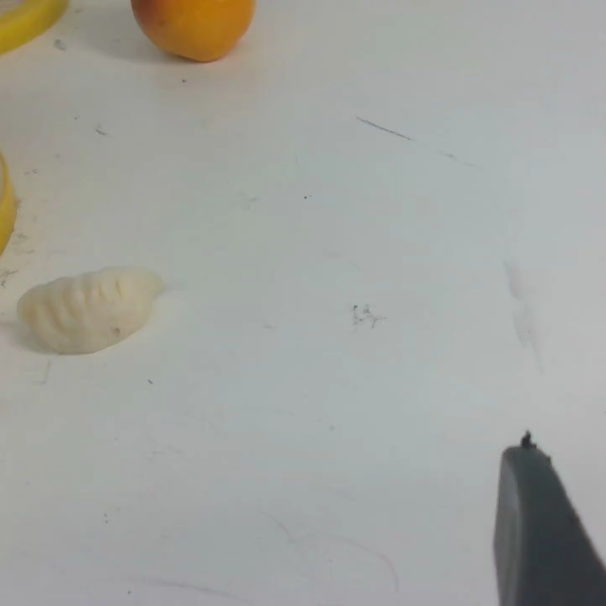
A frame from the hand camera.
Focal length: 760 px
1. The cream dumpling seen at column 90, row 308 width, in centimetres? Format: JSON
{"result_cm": 3.2}
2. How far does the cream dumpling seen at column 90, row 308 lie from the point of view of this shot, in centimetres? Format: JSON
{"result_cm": 30.7}
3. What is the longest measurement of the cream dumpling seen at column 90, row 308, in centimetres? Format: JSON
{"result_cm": 5.5}
